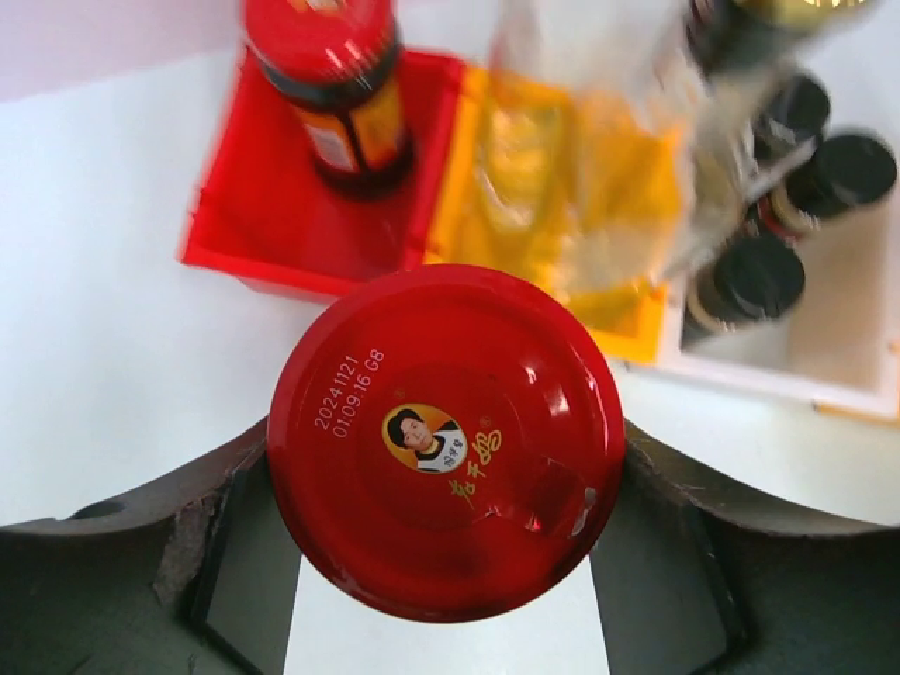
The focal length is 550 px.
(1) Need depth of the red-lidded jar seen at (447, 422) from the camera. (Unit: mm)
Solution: 98mm
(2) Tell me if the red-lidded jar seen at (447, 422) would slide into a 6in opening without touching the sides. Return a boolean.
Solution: true
